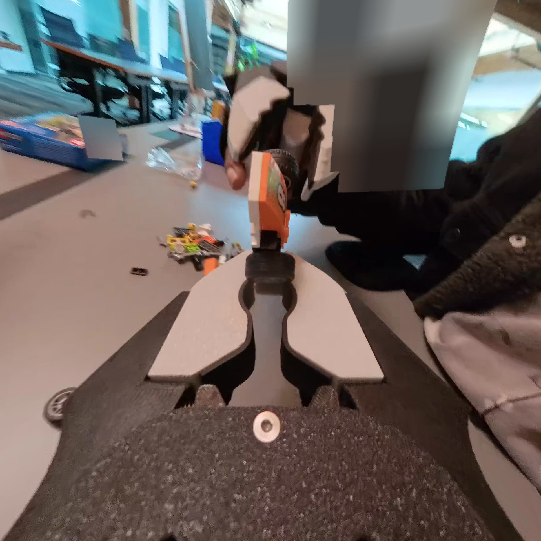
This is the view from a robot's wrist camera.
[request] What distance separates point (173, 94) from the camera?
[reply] 390.0 cm.
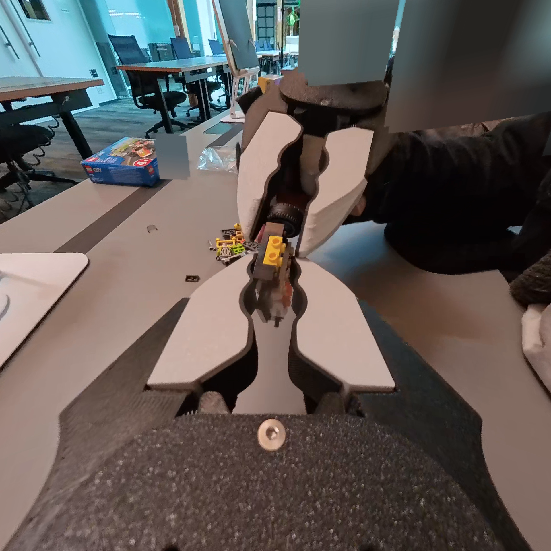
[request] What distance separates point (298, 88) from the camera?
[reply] 15.5 cm.
